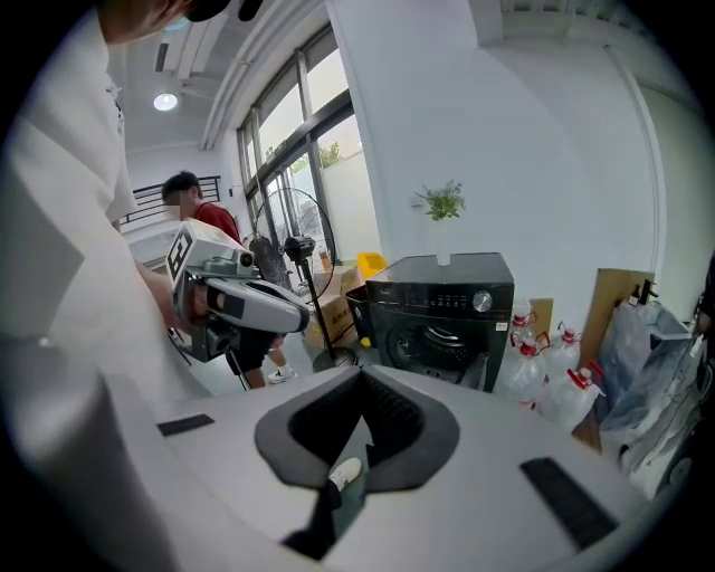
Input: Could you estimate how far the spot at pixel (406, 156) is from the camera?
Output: It's about 107.5 cm away.
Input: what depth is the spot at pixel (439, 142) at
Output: Approximately 89.5 cm.
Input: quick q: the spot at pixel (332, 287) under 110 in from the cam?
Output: Yes
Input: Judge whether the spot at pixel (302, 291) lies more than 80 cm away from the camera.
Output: Yes
